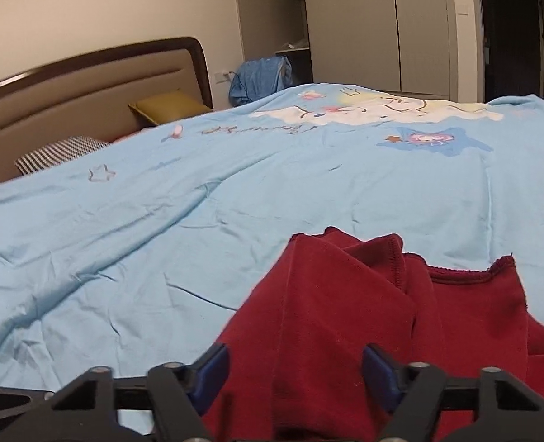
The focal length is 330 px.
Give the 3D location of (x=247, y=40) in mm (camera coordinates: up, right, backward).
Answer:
(1703, -251, -2809)

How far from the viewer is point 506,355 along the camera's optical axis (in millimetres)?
175

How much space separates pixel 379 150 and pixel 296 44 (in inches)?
119.53

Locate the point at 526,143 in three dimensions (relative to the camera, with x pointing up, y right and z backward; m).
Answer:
(0.220, 0.617, -0.640)

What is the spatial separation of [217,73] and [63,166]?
2126 millimetres

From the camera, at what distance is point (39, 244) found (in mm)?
486

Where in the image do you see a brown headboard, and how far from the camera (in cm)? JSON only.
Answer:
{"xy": [65, 90], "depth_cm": 146.9}

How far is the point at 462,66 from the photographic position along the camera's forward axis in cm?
219.1

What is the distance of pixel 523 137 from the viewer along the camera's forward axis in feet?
2.233

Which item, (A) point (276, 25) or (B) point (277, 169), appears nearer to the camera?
(B) point (277, 169)

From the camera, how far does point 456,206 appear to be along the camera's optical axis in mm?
419

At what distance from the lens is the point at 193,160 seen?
2.675 feet

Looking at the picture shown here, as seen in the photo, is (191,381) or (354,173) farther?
(354,173)

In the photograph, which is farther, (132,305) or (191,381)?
(132,305)

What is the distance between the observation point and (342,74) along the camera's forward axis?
2.778m

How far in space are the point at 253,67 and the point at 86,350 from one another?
283.6cm

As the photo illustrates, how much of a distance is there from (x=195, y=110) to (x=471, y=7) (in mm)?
2258

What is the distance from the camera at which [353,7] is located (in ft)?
7.938
